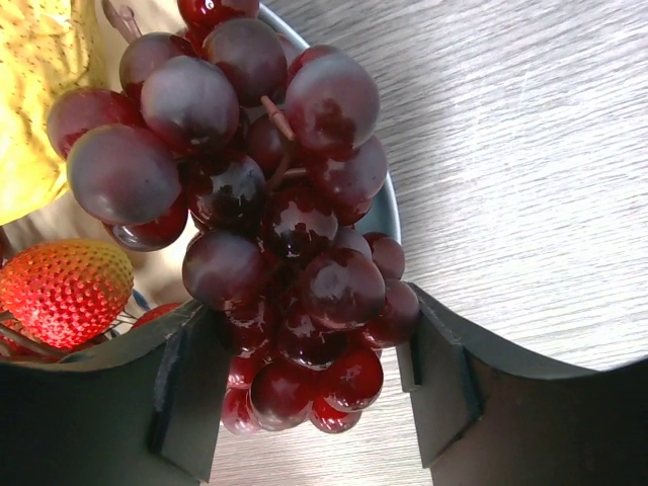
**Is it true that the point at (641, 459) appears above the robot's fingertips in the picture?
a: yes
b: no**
b

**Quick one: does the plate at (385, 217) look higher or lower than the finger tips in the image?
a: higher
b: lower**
a

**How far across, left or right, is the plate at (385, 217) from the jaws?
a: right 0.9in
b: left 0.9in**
a

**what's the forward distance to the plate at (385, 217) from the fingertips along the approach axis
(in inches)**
0.5in.

